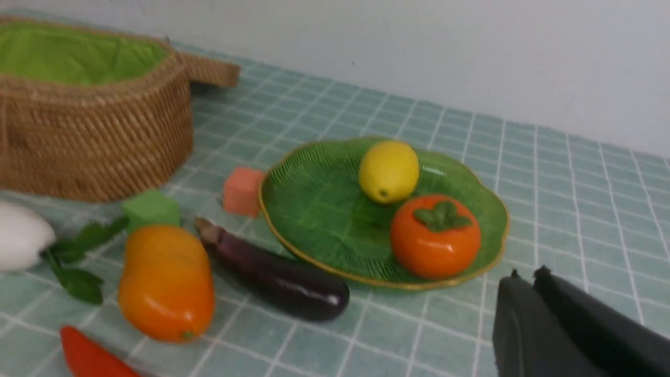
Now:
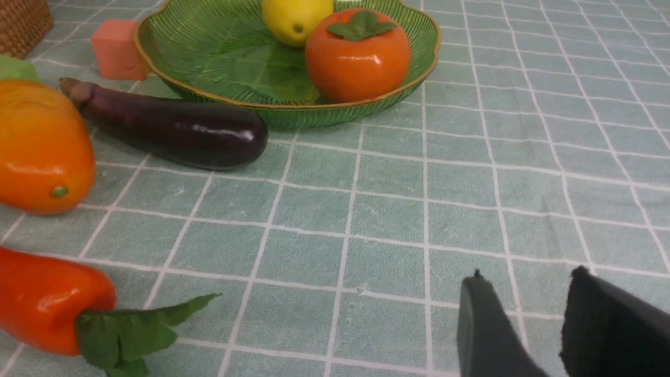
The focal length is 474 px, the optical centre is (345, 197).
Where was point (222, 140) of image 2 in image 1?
[312, 301]
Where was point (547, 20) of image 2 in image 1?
[613, 206]
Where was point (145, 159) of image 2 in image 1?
[247, 297]
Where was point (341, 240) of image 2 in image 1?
out of view
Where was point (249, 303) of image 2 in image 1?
out of view
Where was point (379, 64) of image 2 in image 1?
[451, 252]
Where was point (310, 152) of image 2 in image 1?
[379, 314]
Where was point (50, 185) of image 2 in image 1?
[181, 328]
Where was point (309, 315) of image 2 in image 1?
out of view
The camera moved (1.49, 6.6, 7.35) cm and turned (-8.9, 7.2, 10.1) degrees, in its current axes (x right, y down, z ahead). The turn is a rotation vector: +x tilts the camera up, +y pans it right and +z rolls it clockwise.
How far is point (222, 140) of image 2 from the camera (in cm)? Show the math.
In image 1: (312, 301)
Lens distortion: small
Corrected for the turn = (312, 301) rotated by (8.9, -7.2, -10.1) degrees = (265, 236)
Parallax in y = 236 - 140 = 96 px
Pixels from centre = 236 - 197 = 39 px
Depth = (focal length * move down - pixels from centre * move ahead) / parallax = (474 * 6.6 - 39 * 7.35) / 96 = (3128.4 - 286.65) / 96 = 2841.75 / 96 = 29.6 cm
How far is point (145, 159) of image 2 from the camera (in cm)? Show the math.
In image 1: (247, 297)
Lens distortion: small
Corrected for the turn = (247, 297) rotated by (8.9, -7.2, -10.1) degrees = (199, 245)
Parallax in y = 245 - 159 = 86 px
Pixels from centre = 245 - 197 = 48 px
Depth = (focal length * move down - pixels from centre * move ahead) / parallax = (474 * 6.6 - 48 * 7.35) / 86 = (3128.4 - 352.8) / 86 = 2775.6 / 86 = 32.3 cm
